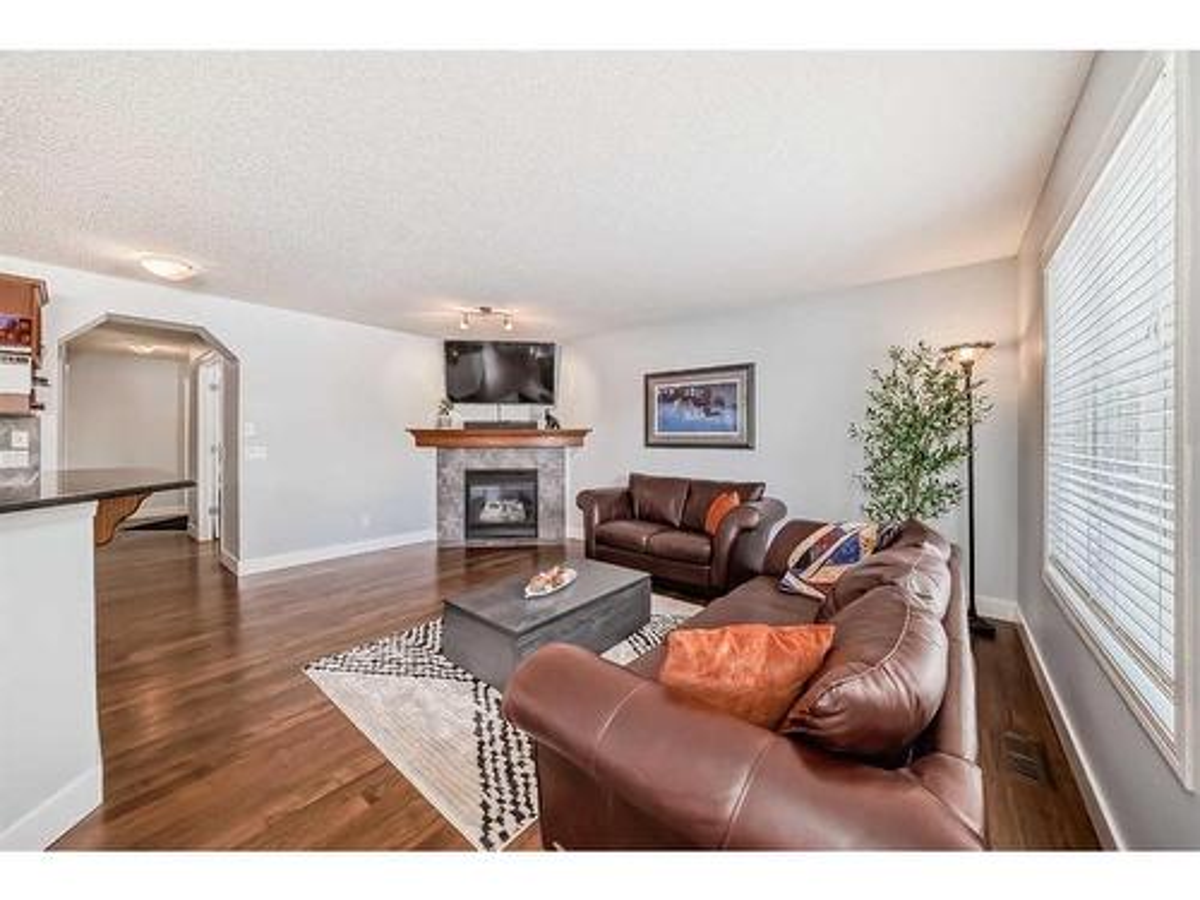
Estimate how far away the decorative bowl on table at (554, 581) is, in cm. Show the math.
Edge pixels: (524, 593), (577, 571)
Actual size ≈ 30.9 cm
Size in the image = sqrt((577 - 524)^2 + (593 - 571)^2) = 57 px
Focal length ≈ 490 px
Depth = focal length * actual size / size in the image = 490 * 30.9 / 57 = 265.6 cm
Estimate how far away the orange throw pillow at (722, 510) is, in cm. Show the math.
Edge pixels: (738, 492), (705, 532)
Actual size ≈ 40.9 cm
Size in the image = sqrt((738 - 705)^2 + (532 - 492)^2) = 52 px
Depth = focal length * actual size / size in the image = 490 * 40.9 / 52 = 385.4 cm
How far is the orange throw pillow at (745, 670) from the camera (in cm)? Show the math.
Edge pixels: (660, 662), (823, 662)
Actual size ≈ 35.9 cm
Size in the image = 823 - 660 = 163 px
Depth = focal length * actual size / size in the image = 490 * 35.9 / 163 = 107.9 cm
